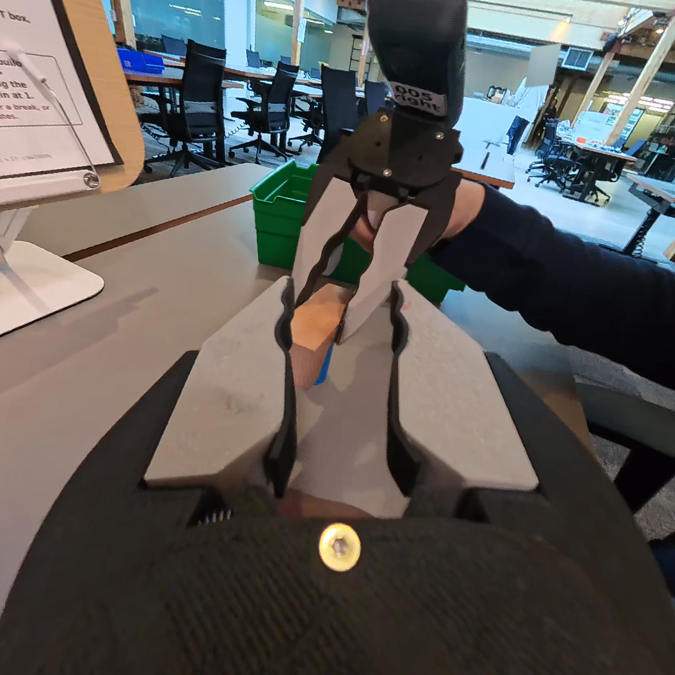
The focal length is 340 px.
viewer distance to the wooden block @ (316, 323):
0.21 metres.
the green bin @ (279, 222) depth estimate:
0.42 metres.
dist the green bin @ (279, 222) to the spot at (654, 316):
0.41 metres.
